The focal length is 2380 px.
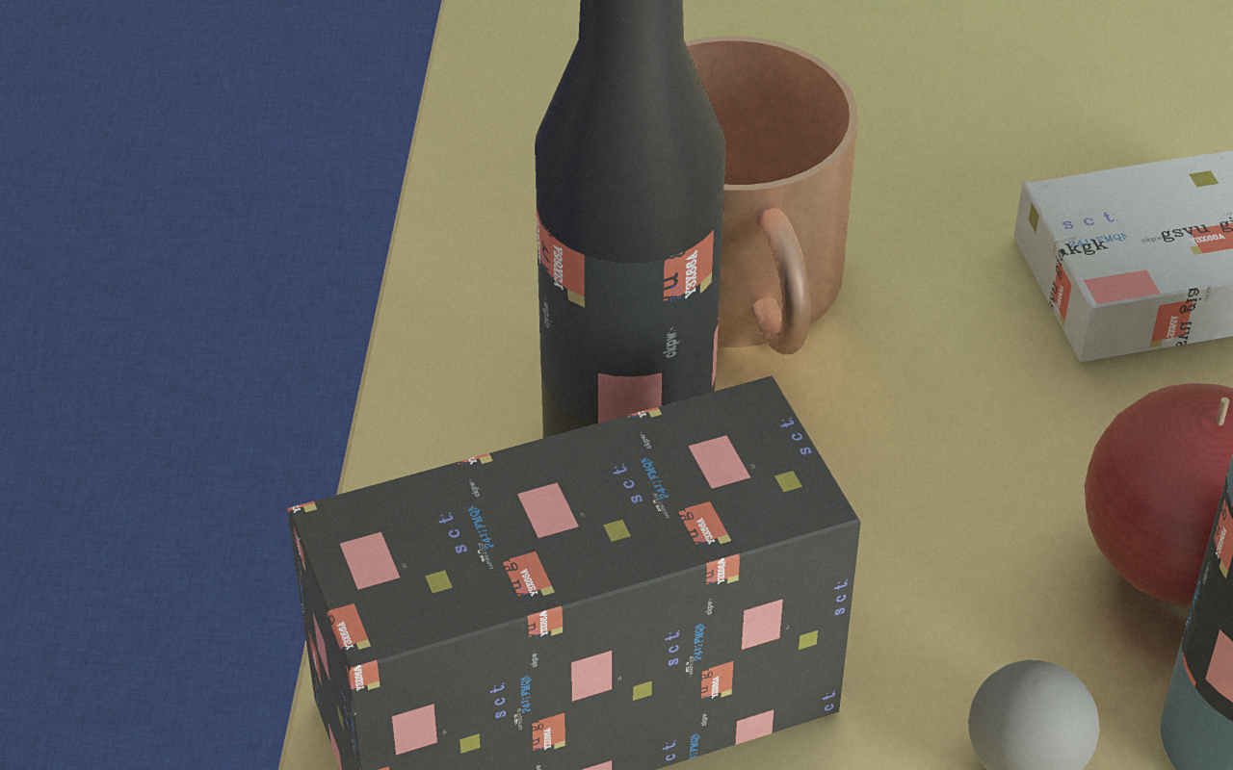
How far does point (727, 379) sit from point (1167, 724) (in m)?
0.209

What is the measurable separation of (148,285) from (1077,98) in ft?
3.247

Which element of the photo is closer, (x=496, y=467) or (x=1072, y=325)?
(x=496, y=467)

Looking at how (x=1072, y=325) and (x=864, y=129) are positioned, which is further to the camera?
(x=864, y=129)

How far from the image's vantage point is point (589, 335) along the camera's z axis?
30.18 inches

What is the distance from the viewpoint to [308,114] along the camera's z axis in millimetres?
1951

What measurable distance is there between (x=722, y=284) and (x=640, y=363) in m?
0.094

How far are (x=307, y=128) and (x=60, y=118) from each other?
20.4 centimetres

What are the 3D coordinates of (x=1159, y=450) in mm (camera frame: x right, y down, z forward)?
(172, 21, 754)

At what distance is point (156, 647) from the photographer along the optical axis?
5.122 ft

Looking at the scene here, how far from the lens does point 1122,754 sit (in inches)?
29.51

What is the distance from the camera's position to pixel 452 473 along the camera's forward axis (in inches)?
27.82

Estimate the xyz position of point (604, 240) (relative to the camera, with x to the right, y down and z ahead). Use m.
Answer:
(-0.004, -0.045, 0.735)

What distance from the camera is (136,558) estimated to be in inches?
63.57

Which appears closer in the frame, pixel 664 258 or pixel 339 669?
pixel 339 669

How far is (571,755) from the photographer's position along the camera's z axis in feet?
2.367

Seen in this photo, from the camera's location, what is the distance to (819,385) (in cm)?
86.4

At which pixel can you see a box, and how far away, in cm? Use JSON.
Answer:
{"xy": [584, 595], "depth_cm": 67.4}
